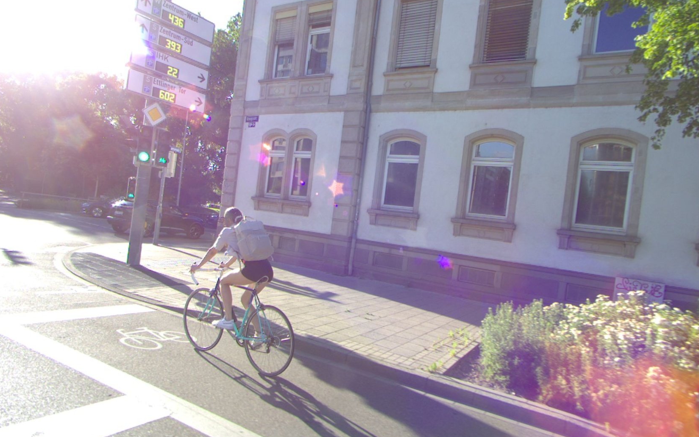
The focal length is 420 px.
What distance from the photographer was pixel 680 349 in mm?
3669

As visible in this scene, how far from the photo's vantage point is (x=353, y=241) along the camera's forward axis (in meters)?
11.6

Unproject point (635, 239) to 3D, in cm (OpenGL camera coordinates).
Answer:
(566, -39, -800)

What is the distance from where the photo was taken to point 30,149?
53.1 m

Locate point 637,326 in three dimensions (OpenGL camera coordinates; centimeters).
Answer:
(304, -110, -424)

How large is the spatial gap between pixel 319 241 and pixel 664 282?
8182 mm

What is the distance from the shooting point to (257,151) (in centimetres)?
1378

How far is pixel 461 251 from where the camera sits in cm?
1005

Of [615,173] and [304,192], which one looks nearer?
[615,173]

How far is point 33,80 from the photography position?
173 feet

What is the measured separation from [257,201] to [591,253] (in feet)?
31.2

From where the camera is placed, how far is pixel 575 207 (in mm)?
8866

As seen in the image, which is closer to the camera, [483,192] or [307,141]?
[483,192]

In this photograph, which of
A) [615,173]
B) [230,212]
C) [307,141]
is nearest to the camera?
[615,173]

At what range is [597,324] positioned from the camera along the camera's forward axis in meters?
4.37

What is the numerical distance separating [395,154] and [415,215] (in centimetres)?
185

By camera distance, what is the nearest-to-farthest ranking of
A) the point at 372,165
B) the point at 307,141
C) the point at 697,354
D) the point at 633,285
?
the point at 697,354, the point at 633,285, the point at 372,165, the point at 307,141

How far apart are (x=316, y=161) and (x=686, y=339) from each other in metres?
9.92

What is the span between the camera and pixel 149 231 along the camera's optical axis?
1814 centimetres

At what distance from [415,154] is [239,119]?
6.40 m

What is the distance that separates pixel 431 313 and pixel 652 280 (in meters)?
4.43

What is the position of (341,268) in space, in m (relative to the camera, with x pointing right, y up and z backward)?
(-0.20, -1.33, -11.48)

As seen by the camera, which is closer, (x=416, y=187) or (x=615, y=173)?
(x=615, y=173)
